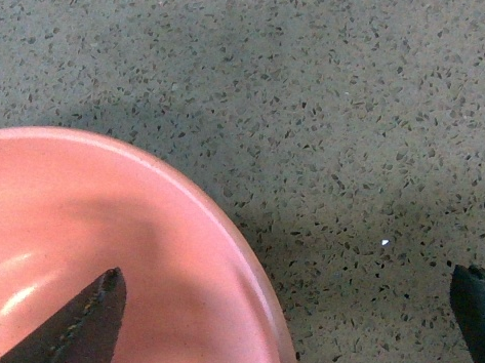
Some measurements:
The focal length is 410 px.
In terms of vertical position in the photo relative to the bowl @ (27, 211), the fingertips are further down.
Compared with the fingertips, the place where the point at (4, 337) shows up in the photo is lower.
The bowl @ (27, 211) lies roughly 8.2cm from the fingertips.
